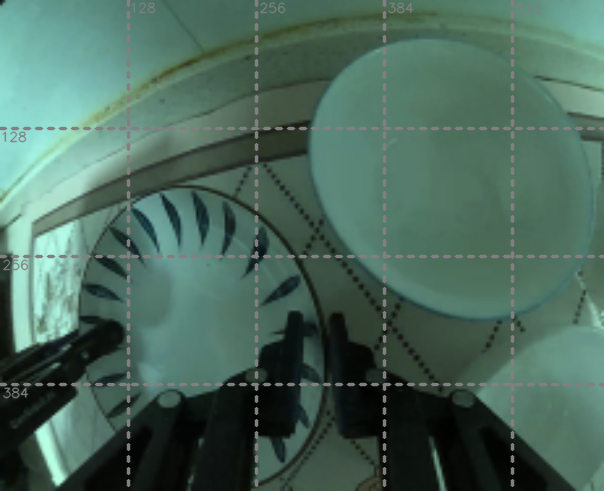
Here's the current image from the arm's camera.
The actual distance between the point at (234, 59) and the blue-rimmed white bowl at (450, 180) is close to 0.134 meters.
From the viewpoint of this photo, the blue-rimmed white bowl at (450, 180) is 0.134 meters away.
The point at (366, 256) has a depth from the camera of 0.082 meters.
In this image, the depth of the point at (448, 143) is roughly 0.133 meters.
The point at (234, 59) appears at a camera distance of 0.129 meters.
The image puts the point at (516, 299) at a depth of 0.071 meters.
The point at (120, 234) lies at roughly 0.162 meters from the camera.
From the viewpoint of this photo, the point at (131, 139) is 0.173 meters away.
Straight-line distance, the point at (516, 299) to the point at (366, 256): 0.053 meters.
